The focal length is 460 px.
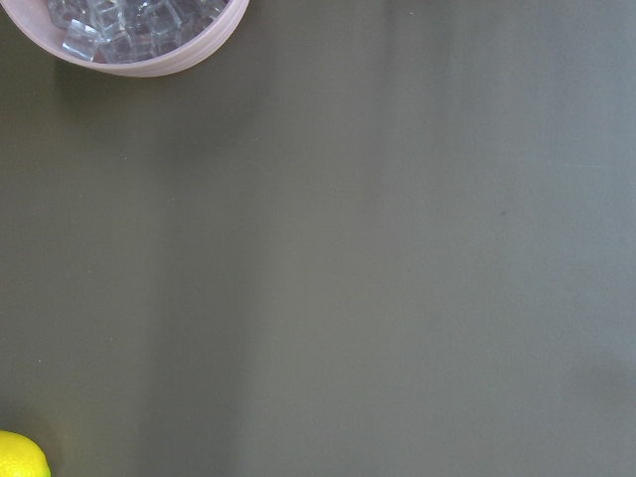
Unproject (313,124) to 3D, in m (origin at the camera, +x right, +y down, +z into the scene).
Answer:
(-0.005, -0.099, 0.406)

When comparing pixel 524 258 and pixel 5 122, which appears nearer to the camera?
pixel 524 258

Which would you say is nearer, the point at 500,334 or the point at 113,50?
the point at 113,50

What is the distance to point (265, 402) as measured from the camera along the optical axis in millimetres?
406

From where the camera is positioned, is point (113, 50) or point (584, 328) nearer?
point (113, 50)

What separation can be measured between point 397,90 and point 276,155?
0.392 ft

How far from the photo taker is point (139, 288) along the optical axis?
0.413 m

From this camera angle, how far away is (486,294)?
39.7 centimetres

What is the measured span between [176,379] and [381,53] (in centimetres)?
34.1

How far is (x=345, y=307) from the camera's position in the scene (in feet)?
1.323

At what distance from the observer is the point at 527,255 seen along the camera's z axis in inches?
15.56

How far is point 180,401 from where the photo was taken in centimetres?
41.0

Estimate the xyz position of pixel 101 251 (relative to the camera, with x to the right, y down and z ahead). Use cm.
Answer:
(-19.6, 1.3, 41.5)

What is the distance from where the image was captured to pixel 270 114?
1.339 ft

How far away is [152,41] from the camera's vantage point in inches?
14.21

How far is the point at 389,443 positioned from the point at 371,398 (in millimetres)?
42

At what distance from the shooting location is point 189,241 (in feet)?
1.349

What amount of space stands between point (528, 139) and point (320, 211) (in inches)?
7.46

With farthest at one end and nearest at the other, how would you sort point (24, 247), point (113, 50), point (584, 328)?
point (24, 247), point (584, 328), point (113, 50)

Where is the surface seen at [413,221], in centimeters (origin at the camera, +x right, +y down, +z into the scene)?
(8.3, -1.4, 40.1)

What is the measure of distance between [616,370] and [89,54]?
50.3 centimetres

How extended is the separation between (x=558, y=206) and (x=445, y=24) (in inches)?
7.31

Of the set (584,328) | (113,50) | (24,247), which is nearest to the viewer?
(113,50)
